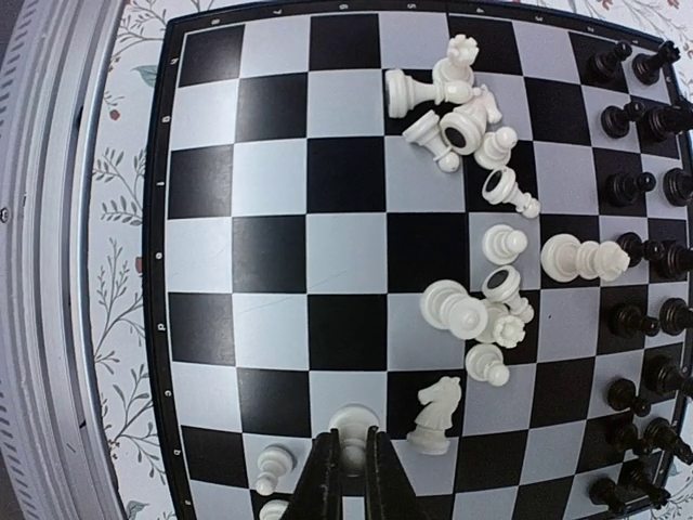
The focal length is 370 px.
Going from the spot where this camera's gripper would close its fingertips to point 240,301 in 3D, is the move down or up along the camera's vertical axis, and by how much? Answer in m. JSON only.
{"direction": "up", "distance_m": 0.034}

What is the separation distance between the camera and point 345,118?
0.14m

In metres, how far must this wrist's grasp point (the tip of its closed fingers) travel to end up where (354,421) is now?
0.008

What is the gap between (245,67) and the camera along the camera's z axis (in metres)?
0.15

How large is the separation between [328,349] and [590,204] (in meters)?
0.13

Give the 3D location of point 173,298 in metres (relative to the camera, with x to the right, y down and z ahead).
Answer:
(-0.076, 0.018, 0.148)

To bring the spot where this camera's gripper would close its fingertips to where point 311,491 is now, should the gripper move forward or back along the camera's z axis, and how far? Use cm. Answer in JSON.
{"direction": "back", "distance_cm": 2.9}

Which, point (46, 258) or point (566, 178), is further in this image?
point (46, 258)

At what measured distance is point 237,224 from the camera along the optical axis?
14.6cm

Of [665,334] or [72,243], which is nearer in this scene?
[665,334]

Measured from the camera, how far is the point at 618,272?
0.309ft

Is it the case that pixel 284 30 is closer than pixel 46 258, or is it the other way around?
pixel 284 30

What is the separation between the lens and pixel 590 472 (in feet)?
0.45

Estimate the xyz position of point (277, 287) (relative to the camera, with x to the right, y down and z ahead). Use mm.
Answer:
(-28, 12, 145)

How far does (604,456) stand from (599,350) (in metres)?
0.06

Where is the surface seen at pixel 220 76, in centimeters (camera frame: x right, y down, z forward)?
(-5.8, -8.2, 14.7)

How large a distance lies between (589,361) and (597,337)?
0.01m

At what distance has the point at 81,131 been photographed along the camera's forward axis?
16.9 centimetres

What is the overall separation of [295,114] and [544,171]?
10.8 centimetres

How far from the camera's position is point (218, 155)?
0.481ft

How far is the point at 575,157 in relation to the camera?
13.7 centimetres

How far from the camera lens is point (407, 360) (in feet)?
0.46

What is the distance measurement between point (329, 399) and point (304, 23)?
165mm

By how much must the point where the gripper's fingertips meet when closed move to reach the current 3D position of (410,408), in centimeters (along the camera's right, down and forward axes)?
(2.4, 1.0, 4.8)

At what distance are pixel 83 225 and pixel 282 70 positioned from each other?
0.446 feet
